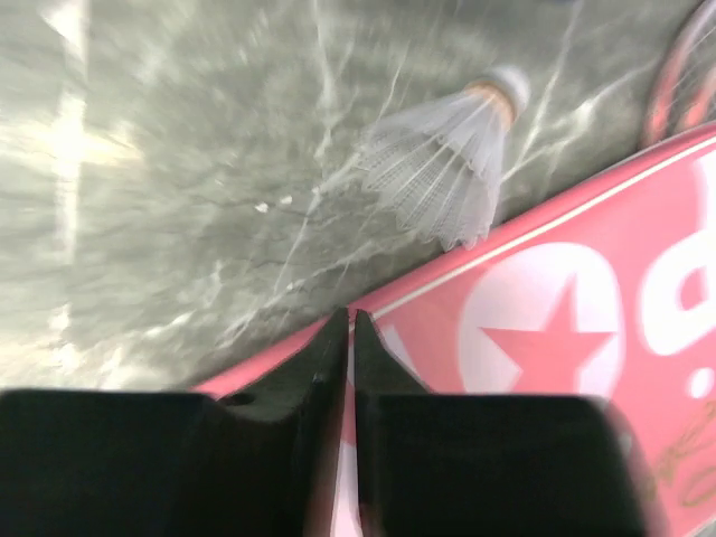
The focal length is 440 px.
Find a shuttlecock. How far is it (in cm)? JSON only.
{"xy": [431, 157], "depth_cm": 20.4}
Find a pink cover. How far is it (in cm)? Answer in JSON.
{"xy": [587, 297], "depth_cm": 20.2}
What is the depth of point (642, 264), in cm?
21.0
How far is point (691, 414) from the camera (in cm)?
24.9
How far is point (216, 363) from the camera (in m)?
0.184
